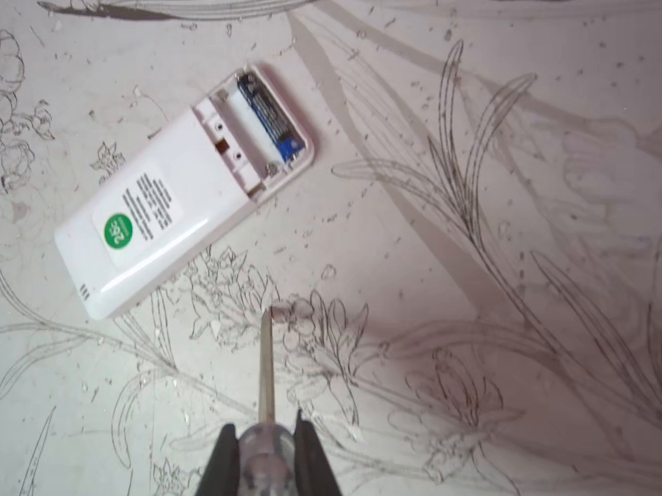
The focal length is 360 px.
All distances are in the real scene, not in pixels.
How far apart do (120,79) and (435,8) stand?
158mm

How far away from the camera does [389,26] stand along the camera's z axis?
0.17 metres

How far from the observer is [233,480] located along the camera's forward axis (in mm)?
69

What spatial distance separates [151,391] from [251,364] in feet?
0.18

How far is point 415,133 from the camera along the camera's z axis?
0.532 ft

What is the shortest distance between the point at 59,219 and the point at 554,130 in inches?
9.28

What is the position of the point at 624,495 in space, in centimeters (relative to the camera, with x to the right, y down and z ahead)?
(9.8, 7.9, 14.8)

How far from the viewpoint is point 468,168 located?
0.523 ft

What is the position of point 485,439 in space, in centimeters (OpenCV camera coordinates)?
(5.6, 6.8, 15.3)

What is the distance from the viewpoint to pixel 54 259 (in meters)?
0.17

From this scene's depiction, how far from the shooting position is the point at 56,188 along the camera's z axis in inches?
6.98

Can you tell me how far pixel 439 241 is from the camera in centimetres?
15.8

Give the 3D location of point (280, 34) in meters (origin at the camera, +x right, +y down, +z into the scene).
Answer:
(-0.025, -0.097, 0.171)

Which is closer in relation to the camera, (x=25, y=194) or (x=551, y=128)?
(x=551, y=128)

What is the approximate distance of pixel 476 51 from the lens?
0.16 meters

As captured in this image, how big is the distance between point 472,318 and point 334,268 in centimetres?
5.6

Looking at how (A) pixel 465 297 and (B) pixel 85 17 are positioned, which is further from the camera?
(B) pixel 85 17

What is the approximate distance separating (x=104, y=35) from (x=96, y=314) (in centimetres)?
14.4

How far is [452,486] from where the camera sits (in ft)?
0.50

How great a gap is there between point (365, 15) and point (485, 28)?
4.9 cm
